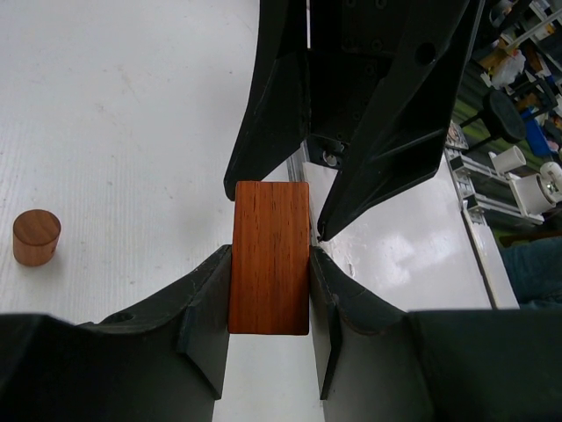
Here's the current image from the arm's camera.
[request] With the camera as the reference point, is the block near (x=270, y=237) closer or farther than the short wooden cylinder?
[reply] closer
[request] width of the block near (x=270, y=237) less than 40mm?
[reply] yes
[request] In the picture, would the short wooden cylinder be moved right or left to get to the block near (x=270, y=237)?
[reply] right
